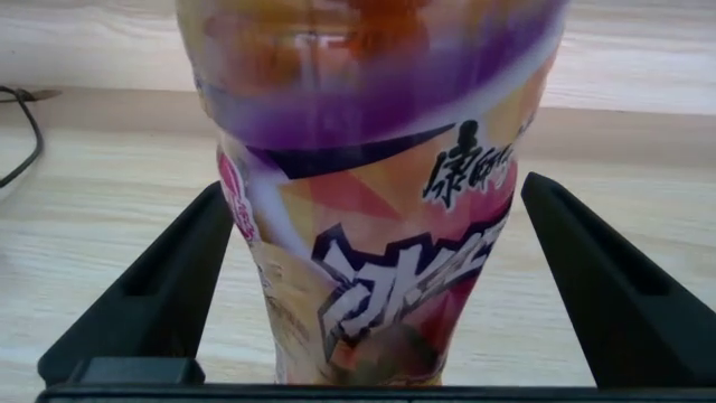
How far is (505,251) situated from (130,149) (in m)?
0.344

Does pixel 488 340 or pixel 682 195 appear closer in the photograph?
pixel 488 340

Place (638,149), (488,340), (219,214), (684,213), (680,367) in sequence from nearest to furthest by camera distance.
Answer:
(680,367) < (219,214) < (488,340) < (684,213) < (638,149)

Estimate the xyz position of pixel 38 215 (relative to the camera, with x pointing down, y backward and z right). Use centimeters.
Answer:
(1.1, -27.2, -23.5)

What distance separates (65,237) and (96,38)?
338mm

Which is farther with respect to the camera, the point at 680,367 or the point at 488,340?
the point at 488,340

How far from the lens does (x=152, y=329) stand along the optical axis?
69 millimetres

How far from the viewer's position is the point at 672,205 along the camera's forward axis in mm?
274

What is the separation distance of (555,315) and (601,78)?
30.2 centimetres

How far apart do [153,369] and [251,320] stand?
0.474 feet

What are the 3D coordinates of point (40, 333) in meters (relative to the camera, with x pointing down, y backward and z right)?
(0.069, -0.191, -0.164)

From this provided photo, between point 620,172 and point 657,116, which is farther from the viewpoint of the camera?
point 657,116

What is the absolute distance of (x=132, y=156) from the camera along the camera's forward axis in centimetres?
34.2

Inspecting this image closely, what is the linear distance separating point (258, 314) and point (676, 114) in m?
0.468

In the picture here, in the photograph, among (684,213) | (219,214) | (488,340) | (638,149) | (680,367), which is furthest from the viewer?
(638,149)

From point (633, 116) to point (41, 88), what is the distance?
734 millimetres

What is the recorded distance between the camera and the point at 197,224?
97mm

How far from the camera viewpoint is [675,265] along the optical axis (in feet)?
0.751

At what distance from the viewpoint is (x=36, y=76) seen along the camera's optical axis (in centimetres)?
50.9

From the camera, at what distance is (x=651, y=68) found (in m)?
0.367

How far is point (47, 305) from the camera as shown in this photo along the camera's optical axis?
20.6 cm

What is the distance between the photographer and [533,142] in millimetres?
347

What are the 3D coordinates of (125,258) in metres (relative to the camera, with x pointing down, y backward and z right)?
(0.037, -0.234, -0.146)
